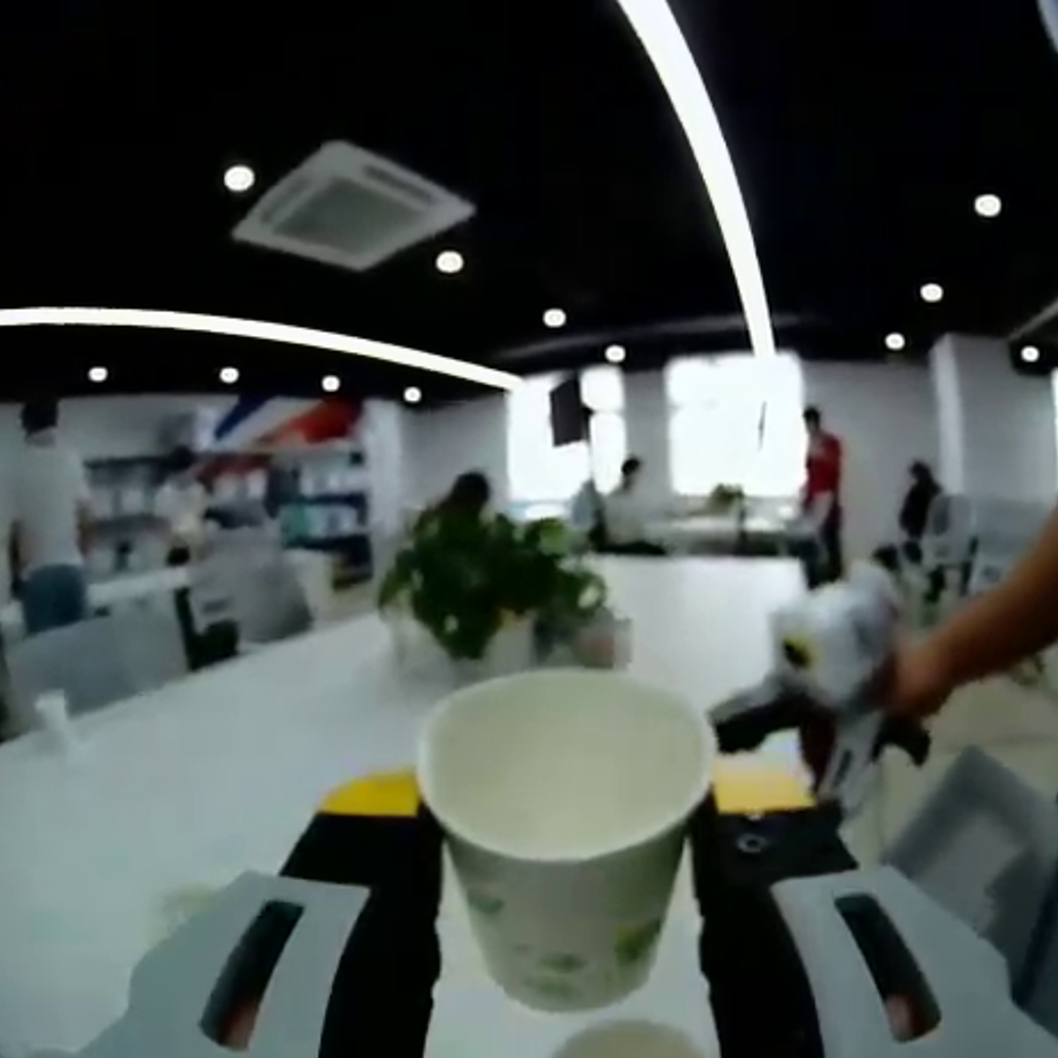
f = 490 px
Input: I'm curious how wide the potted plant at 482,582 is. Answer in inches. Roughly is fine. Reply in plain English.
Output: The potted plant at 482,582 is roughly 10 inches across.
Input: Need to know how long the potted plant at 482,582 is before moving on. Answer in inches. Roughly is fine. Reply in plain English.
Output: Tip to tip, the potted plant at 482,582 measures about 15 inches.
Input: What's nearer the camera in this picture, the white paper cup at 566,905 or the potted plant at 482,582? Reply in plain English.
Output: Looking at the white paper cup at 566,905 and the potted plant at 482,582, what sits nearer the lens is the white paper cup.
